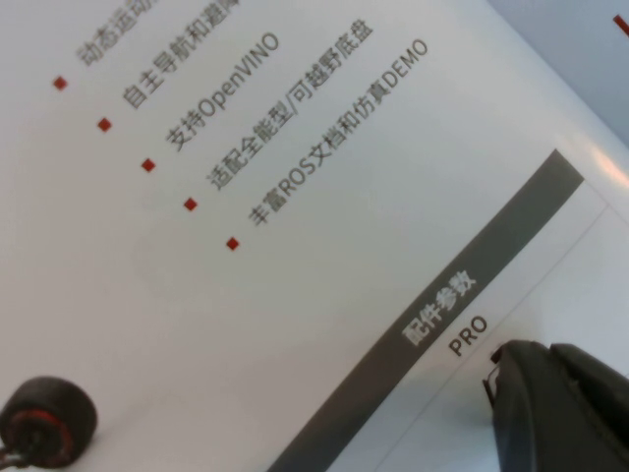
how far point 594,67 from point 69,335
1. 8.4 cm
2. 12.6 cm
2
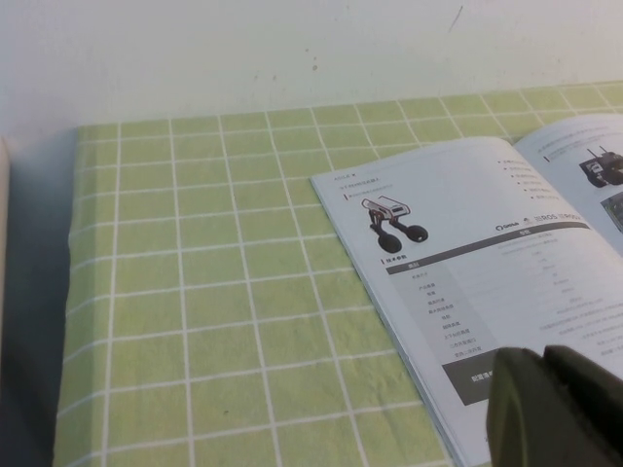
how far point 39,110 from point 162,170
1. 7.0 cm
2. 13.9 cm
2
